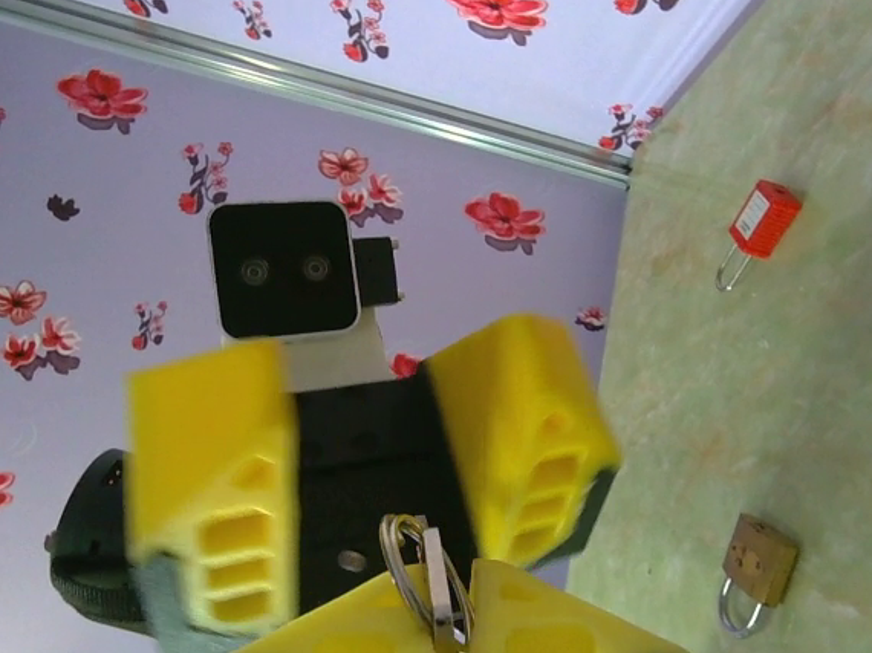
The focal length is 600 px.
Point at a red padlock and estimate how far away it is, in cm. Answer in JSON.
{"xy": [768, 210], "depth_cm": 42.5}
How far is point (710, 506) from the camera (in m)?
0.442
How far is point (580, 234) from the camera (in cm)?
87.0
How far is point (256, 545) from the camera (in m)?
0.107
